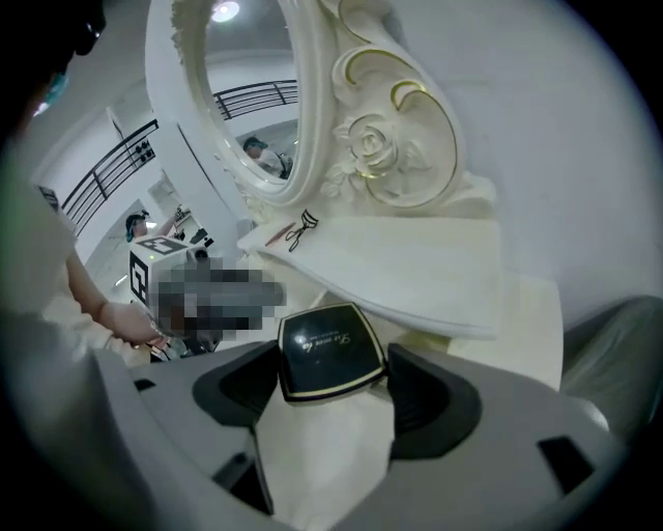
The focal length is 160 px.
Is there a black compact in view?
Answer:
Yes
